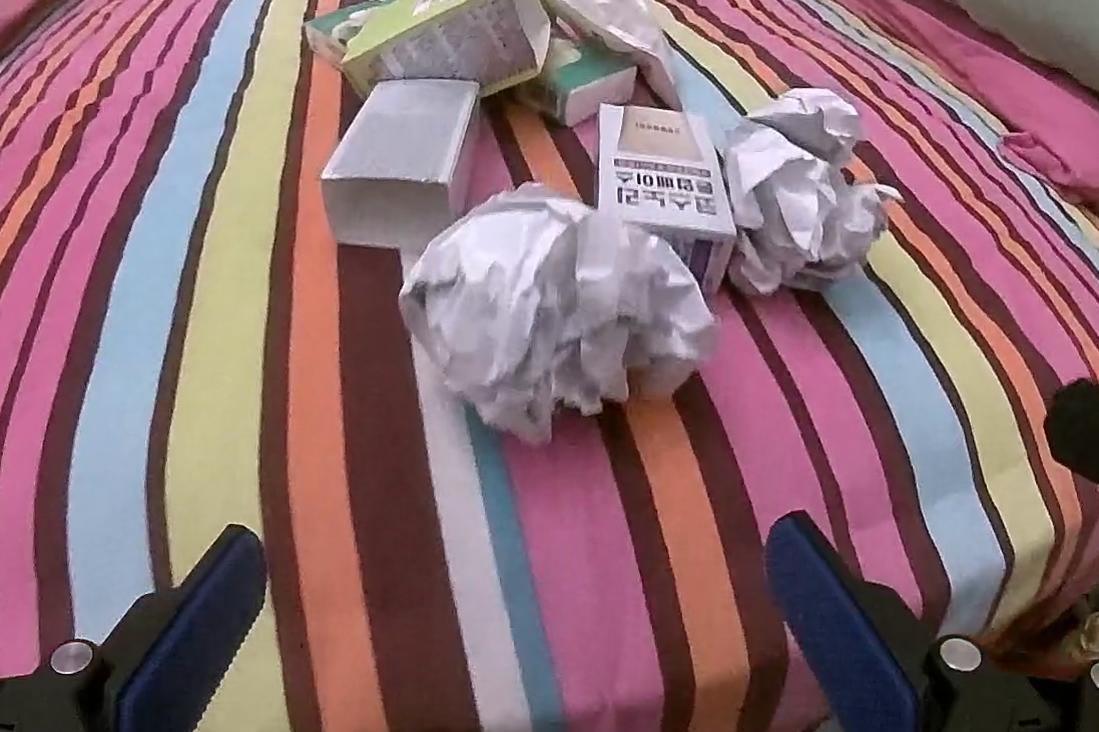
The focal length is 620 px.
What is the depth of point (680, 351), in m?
0.160
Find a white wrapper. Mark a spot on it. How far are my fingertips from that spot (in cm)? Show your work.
Where the fingertips would meet: pixel (512, 525), depth ≈ 13.1 cm
White wrapper: pixel (533, 306), depth ≈ 13.5 cm
Ahead = object depth - fingertip depth = 13.5 - 13.1 = 0.4 cm
Right of the fingertips ≈ 0.5 cm
Down from the fingertips ≈ -4.8 cm
Straight-line distance = sqrt(ahead^2 + right^2 + down^2) = sqrt(0.4^2 + 0.5^2 + (-4.8)^2) = 4.8 cm
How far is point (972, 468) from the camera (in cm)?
17.8
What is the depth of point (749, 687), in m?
0.147
